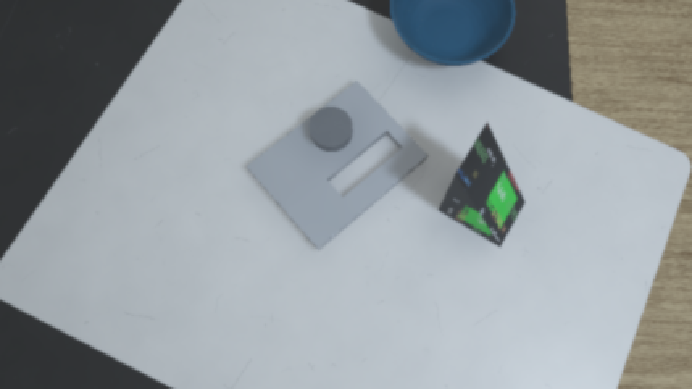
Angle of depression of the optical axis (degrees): 74
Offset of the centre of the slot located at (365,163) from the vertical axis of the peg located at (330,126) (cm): 5
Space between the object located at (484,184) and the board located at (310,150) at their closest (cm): 4
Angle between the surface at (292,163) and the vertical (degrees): 90
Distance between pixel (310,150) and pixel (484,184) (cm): 19
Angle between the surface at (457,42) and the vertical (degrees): 89
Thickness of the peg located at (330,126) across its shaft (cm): 4
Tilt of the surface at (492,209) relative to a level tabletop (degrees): 59
